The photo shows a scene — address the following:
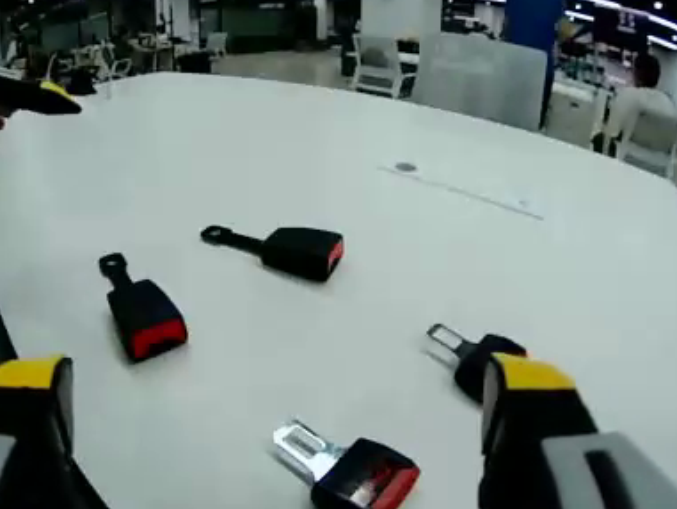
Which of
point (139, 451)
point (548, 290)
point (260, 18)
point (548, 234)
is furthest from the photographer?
point (260, 18)

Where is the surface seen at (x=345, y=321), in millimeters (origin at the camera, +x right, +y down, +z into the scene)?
(7, 57, 317)

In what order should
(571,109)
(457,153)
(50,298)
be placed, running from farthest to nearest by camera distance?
1. (571,109)
2. (457,153)
3. (50,298)

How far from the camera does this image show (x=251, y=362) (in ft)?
0.877

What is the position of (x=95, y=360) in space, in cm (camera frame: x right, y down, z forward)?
(-17.9, 8.9, 23.6)

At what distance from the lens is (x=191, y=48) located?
483.6cm

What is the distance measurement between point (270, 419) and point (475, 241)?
321 millimetres

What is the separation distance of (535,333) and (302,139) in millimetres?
570

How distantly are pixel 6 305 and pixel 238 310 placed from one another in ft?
0.763

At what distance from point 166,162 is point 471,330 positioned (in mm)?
535

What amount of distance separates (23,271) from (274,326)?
28.0 cm

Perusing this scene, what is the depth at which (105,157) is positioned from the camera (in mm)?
578

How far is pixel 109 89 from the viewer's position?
3.927 ft

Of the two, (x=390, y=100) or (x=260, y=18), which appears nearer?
(x=390, y=100)

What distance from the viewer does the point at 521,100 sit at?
991mm

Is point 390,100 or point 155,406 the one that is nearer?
point 155,406

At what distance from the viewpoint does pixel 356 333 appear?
12.00 inches

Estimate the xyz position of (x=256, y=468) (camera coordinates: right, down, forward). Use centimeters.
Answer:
(-4.1, 13.1, 19.7)

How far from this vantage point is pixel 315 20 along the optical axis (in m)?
5.253

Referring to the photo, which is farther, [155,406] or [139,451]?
[155,406]

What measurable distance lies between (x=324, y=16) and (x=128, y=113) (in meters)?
5.584

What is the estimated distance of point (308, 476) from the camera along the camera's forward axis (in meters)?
0.198

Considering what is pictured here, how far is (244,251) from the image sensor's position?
0.384 metres
